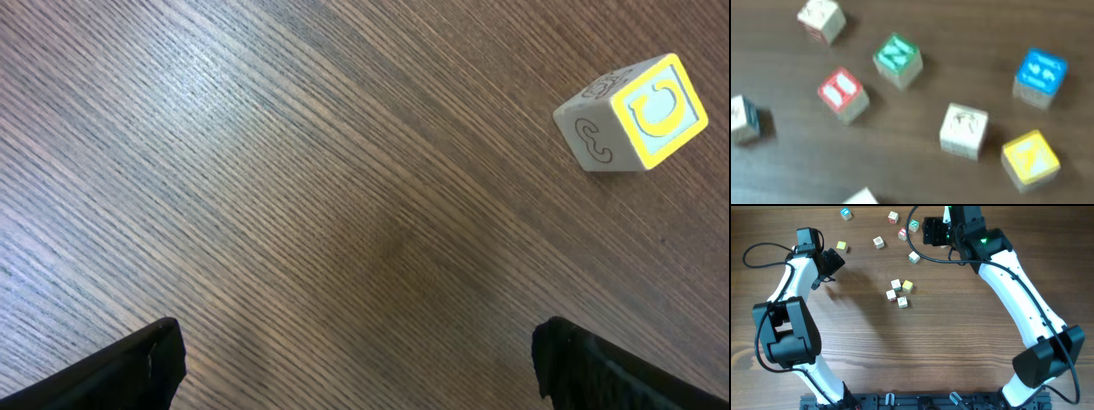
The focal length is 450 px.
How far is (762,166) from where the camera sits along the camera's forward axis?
1.280 feet

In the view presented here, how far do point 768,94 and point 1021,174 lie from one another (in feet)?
0.785

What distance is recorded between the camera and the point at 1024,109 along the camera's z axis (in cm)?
38.1

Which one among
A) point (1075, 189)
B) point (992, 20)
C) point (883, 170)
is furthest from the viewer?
point (992, 20)

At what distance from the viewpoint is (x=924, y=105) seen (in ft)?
1.289

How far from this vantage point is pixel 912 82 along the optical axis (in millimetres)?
404

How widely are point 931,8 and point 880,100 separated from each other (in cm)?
10.3

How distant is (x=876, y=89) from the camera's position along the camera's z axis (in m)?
0.405

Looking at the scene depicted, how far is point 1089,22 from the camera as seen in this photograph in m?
0.404

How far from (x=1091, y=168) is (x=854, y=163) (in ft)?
0.611

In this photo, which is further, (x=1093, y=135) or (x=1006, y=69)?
(x=1006, y=69)

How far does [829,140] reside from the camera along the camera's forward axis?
392 mm

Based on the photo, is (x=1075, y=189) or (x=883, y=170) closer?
(x=1075, y=189)

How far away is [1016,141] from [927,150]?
7.5cm

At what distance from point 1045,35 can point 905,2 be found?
0.434 ft

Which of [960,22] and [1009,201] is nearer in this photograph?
[1009,201]

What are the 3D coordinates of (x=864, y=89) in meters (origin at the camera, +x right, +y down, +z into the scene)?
(-0.045, -0.012, 0.407)

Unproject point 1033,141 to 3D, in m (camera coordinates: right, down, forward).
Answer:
(0.087, 0.029, 0.339)

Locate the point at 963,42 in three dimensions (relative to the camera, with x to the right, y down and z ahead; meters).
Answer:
(0.045, -0.054, 0.413)

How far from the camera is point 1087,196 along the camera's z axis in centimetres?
34.8

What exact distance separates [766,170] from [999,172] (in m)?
0.200

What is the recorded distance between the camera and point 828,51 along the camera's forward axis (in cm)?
42.9

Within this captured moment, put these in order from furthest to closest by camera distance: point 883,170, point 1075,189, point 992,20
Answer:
1. point 992,20
2. point 883,170
3. point 1075,189
